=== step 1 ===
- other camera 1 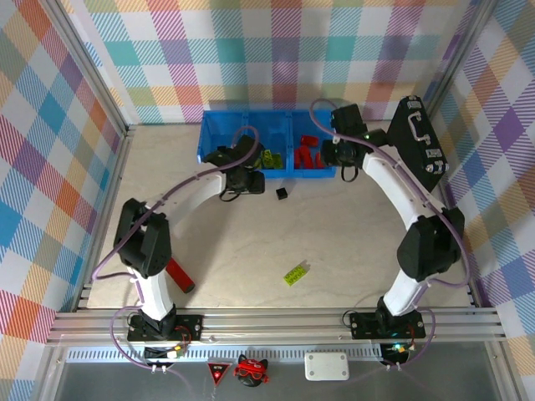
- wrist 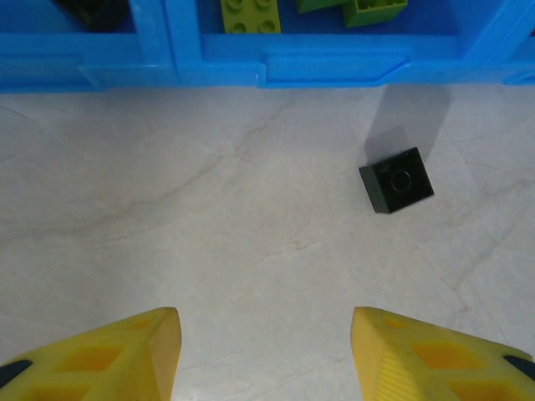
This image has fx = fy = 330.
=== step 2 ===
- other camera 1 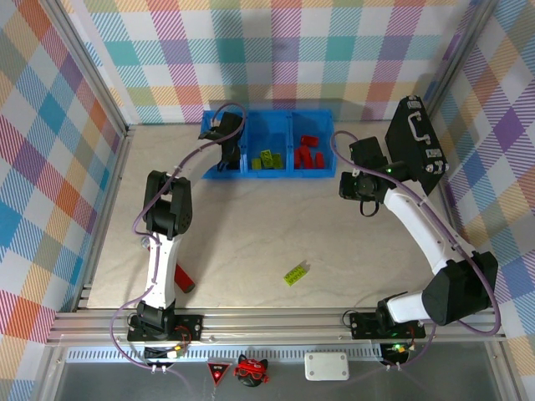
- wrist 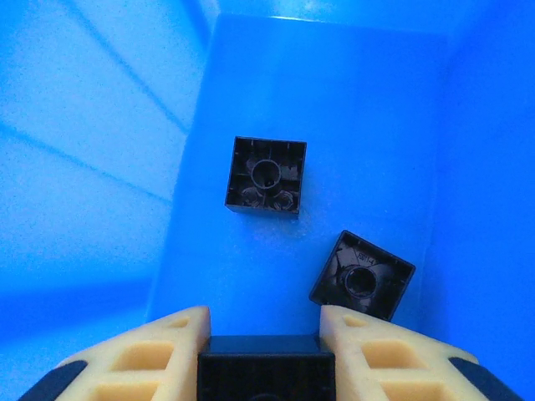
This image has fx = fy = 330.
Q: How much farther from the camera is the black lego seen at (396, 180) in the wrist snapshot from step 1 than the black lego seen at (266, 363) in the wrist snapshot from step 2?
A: 0.122 metres
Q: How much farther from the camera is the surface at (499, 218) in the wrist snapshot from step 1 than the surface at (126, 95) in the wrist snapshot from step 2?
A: 0.110 metres
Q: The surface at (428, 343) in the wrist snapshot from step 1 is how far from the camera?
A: roughly 0.070 metres
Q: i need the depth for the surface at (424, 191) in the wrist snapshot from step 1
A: roughly 0.196 metres
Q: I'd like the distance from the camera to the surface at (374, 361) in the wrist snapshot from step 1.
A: roughly 0.076 metres
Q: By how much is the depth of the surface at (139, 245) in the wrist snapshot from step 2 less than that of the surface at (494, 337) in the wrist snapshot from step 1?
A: 0.087 metres
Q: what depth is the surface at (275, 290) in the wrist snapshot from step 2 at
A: roughly 0.155 metres
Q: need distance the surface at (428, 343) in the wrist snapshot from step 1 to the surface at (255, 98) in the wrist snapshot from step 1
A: roughly 0.171 metres
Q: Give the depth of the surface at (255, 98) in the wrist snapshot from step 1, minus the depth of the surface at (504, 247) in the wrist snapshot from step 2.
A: 0.108 metres
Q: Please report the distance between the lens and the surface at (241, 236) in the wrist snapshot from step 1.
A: roughly 0.207 metres
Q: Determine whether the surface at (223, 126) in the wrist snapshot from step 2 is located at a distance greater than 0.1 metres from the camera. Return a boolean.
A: true
